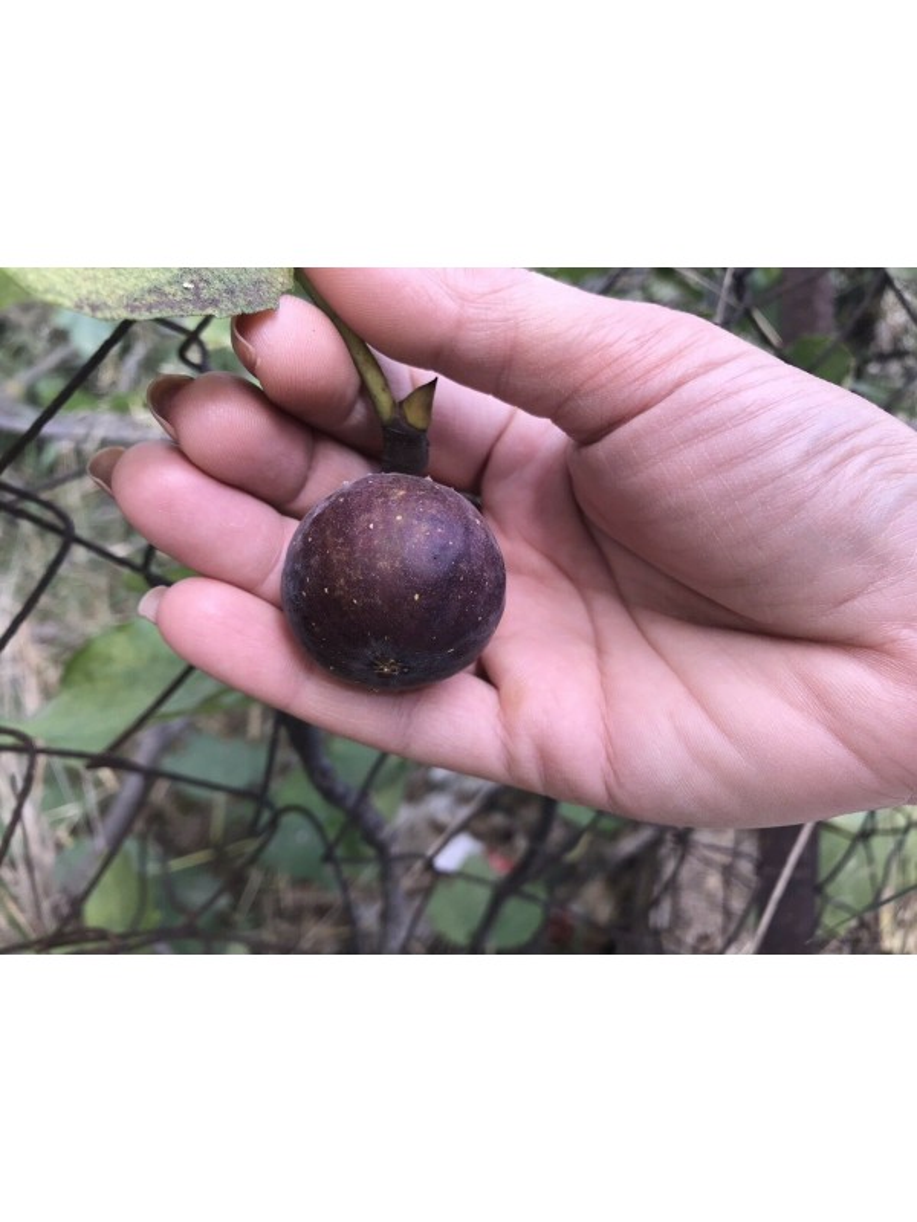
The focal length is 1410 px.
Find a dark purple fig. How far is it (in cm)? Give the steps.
Location: (393, 582)
Edge pixels: (281, 587), (505, 578)
Apparent span = √((505 - 281)² + (587 - 578)²) = 224 px
Real span ≈ 3.4 cm
Depth = focal length · real span / apparent span = 1410 · 3.4 / 224 = 21.4 cm
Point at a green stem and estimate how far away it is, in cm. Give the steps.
Location: (382, 399)
Edge pixels: (300, 268), (425, 471)
Apparent span = √((425 - 300)² + (471 - 268)²) = 238 px
Real span ≈ 3.9 cm
Depth = focal length · real span / apparent span = 1410 · 3.9 / 238 = 23.1 cm
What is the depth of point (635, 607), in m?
0.265
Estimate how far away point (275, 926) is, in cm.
33.1
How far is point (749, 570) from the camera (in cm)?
23.7
